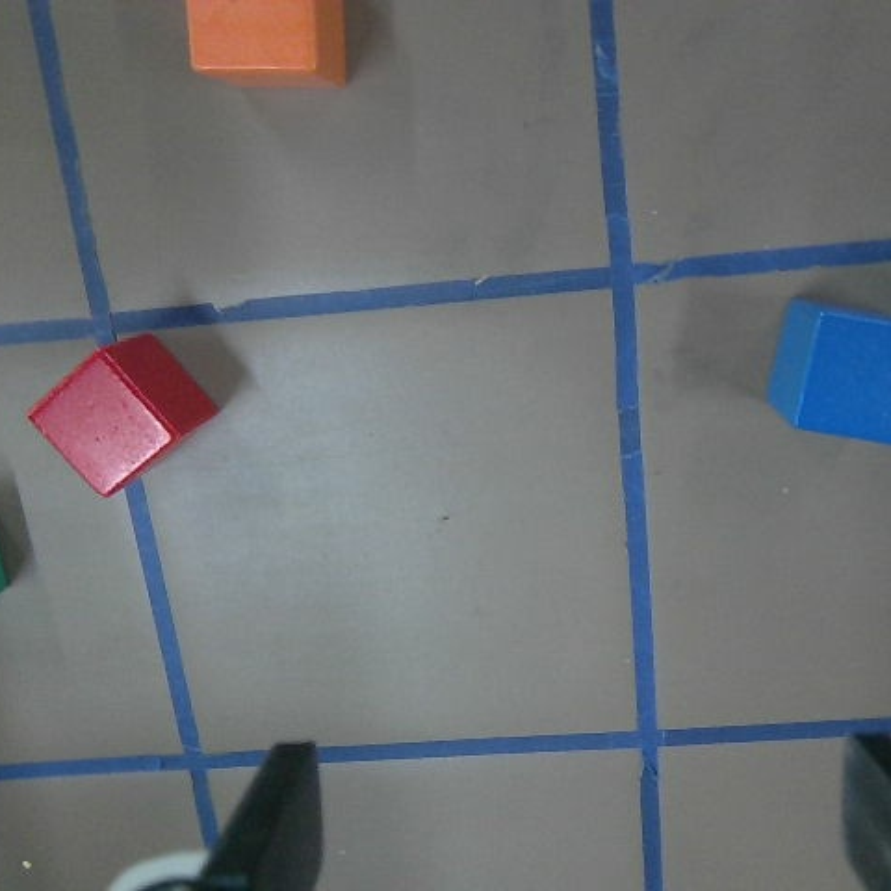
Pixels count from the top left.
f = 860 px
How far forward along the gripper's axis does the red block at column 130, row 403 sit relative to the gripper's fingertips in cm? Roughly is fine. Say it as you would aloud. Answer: Twenty-one centimetres.
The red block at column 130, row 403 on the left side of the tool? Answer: Yep.
